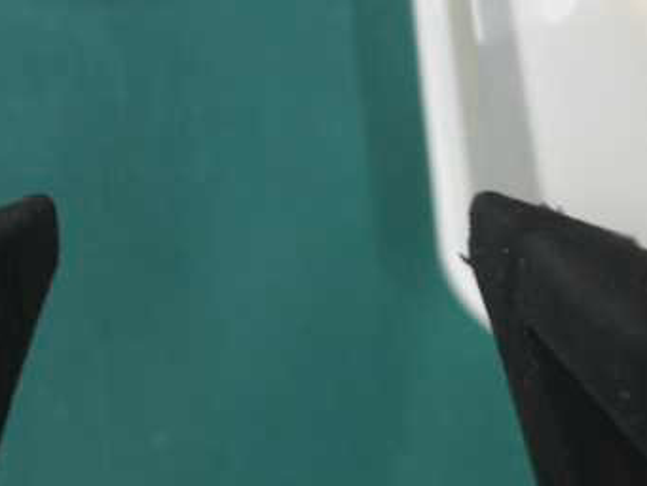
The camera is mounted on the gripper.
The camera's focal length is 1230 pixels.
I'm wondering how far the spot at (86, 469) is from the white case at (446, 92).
14.3cm
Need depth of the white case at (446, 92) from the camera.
34.6cm
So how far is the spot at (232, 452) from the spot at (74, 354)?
5.1cm
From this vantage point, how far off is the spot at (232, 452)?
33.4cm
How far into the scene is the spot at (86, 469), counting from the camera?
32.9cm
